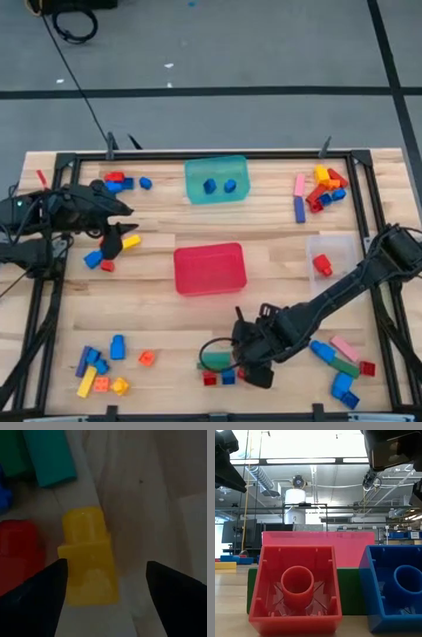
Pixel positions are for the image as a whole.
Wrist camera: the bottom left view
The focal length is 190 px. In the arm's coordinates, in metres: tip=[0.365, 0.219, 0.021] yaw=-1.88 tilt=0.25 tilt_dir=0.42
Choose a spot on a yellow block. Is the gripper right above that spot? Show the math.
Yellow block: pixel (87, 559)
Going straight down, the gripper lands at: (109, 566)
Offset right in the picture ≈ -0.012 m
Offset up in the picture ≈ 0.006 m
Picture right, in the arm's axes = (cos(yaw), sin(yaw)) = (cos(-1.88), sin(-1.88)) = (-0.304, -0.953)
Picture up, in the arm's axes = (-sin(yaw), cos(yaw)) = (0.953, -0.304)
Move = offset right × picture right + offset up × picture up = -0.012 × (-0.304, -0.953) + 0.006 × (0.953, -0.304) = (0.009, 0.010) m
Goal = tip + move = (0.365, 0.219) + (0.009, 0.010) = (0.374, 0.229) m
Length of the move = √(0.009² + 0.010²) = 0.013 m
Lined up (within 0.02 m)? 0.013 < 0.02, so yes
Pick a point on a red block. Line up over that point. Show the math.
Red block: pixel (12, 565)
Going straight down, the gripper lands at: (109, 566)
Offset right in the picture ≈ -0.057 m
Offset up in the picture ≈ 0.000 m
Picture right, in the arm's axes = (cos(yaw), sin(yaw)) = (cos(-1.88), sin(-1.88)) = (-0.304, -0.953)
Picture up, in the arm's axes = (-sin(yaw), cos(yaw)) = (0.953, -0.304)
Move = offset right × picture right + offset up × picture up = -0.057 × (-0.304, -0.953) + 0.000 × (0.953, -0.304) = (0.017, 0.054) m
Goal = tip + move = (0.365, 0.219) + (0.017, 0.054) = (0.382, 0.273) m
Length of the move = √(0.017² + 0.054²) = 0.057 m
Lined up before the move (within 0.02 m)? 0.057 ≥ 0.02, so no
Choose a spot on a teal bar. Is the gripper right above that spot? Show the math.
Teal bar: pixel (52, 455)
Going straight down, the gripper lands at: (109, 566)
Offset right in the picture ≈ -0.037 m
Offset up in the picture ≈ 0.065 m
Picture right, in the arm's axes = (cos(yaw), sin(yaw)) = (cos(-1.88), sin(-1.88)) = (-0.304, -0.953)
Picture up, in the arm's axes = (-sin(yaw), cos(yaw)) = (0.953, -0.304)
Move = offset right × picture right + offset up × picture up = -0.037 × (-0.304, -0.953) + 0.065 × (0.953, -0.304) = (0.073, 0.016) m
Goal = tip + move = (0.365, 0.219) + (0.073, 0.016) = (0.438, 0.235) m
Length of the move = √(0.073² + 0.016²) = 0.075 m
Lined up (within 0.02 m)? 0.075 ≥ 0.02, so no
